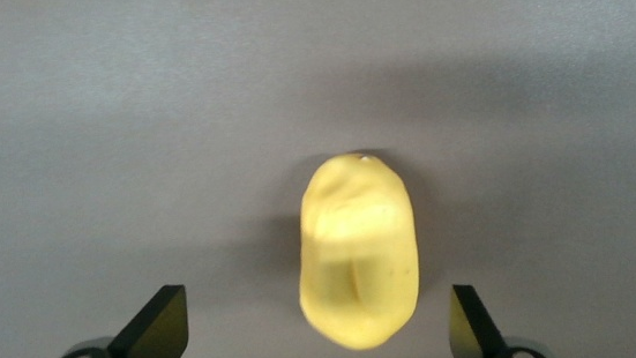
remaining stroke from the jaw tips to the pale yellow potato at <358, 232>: 1 inch
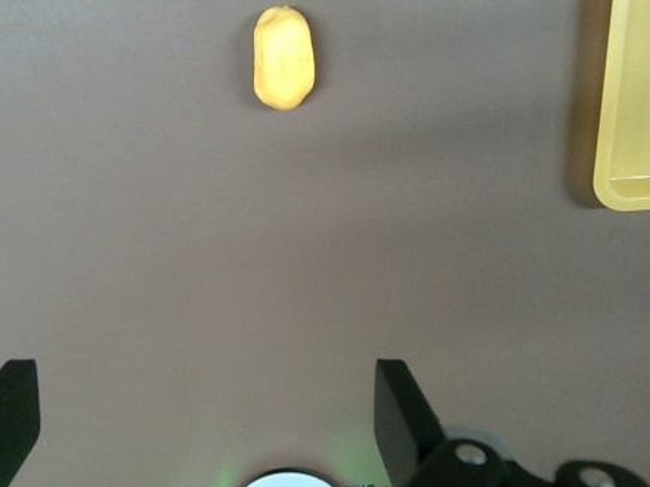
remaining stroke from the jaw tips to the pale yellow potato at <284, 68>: 14 inches
